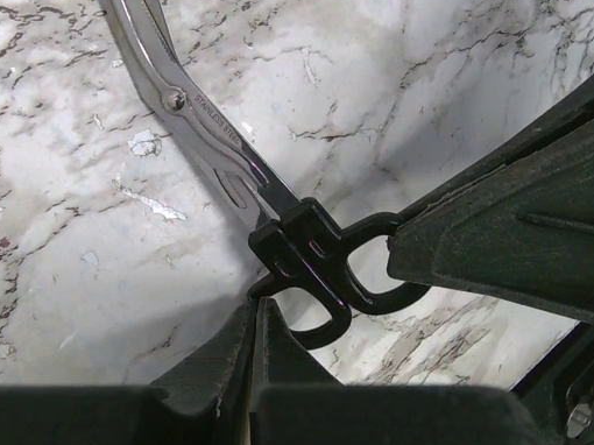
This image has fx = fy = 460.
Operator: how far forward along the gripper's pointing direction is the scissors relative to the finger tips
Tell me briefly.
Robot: 0.6 cm or so.
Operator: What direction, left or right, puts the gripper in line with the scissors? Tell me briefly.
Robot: I'm going with right.
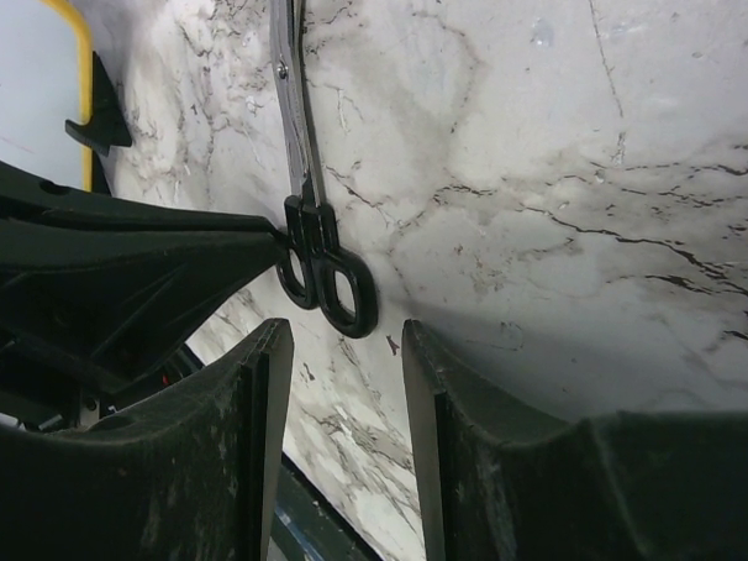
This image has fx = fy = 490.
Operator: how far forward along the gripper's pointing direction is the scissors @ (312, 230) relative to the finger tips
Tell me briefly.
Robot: 3.9 cm or so.
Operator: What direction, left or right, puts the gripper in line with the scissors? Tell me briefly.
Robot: I'm going with left.
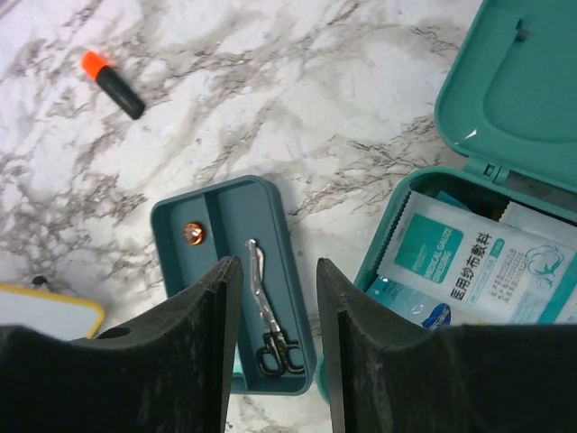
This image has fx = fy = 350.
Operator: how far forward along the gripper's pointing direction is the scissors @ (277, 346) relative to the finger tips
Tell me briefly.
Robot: 5.5 cm or so.
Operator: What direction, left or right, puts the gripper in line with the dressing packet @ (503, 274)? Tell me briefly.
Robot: I'm going with right.
